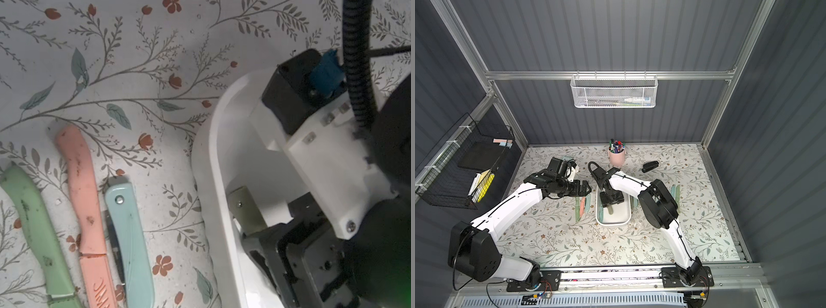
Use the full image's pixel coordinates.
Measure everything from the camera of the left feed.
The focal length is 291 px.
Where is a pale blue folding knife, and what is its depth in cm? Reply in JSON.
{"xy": [129, 247], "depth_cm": 21.5}
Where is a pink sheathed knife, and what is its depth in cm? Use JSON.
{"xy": [90, 240], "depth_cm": 20.6}
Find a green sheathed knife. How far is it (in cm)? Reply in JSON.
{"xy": [63, 267], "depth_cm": 19.8}
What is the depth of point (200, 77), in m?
0.245
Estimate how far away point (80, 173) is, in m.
0.201
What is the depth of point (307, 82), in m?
0.148
